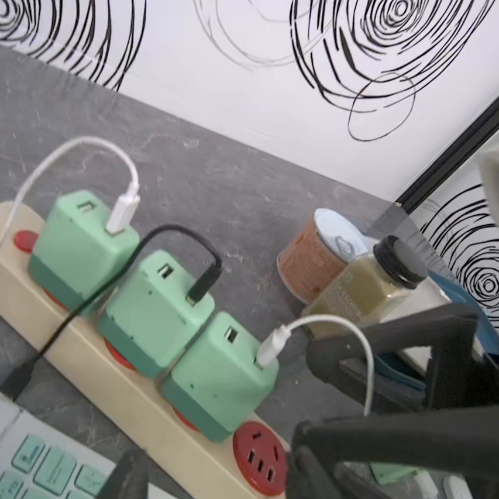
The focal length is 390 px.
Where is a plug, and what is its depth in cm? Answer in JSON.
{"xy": [150, 323], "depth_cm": 18.4}
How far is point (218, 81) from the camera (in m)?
0.54
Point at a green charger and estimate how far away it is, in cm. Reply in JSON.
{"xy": [217, 386], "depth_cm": 18.4}
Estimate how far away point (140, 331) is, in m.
0.19
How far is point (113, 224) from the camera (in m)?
0.18
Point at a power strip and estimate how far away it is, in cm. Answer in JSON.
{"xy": [197, 461], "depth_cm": 19.8}
